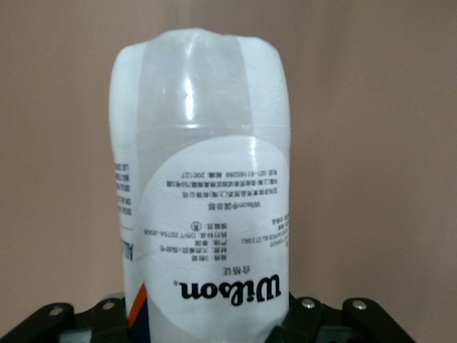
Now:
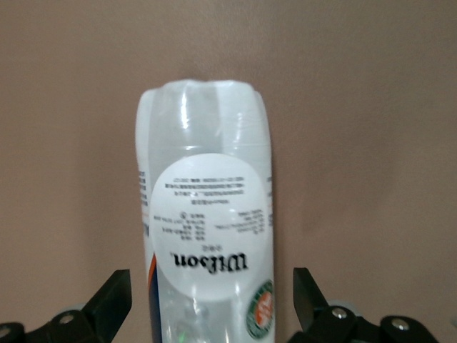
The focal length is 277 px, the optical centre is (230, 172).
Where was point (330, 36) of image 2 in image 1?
hidden
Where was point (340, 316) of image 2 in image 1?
on the gripper
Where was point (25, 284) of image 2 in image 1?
out of view
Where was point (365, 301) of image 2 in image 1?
out of view
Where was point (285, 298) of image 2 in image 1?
out of view
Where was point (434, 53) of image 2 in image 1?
[330, 279]
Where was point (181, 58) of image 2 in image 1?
hidden
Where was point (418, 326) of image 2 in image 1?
on the gripper
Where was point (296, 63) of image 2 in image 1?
hidden
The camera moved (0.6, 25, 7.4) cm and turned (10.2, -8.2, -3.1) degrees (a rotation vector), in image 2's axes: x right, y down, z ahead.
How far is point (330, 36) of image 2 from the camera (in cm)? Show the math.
Match in image 1: hidden, so can't triangulate
Depth ≈ 18.6 cm
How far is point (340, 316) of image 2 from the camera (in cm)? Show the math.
Match in image 1: it moves with the camera, so can't triangulate
Depth ≈ 10.2 cm
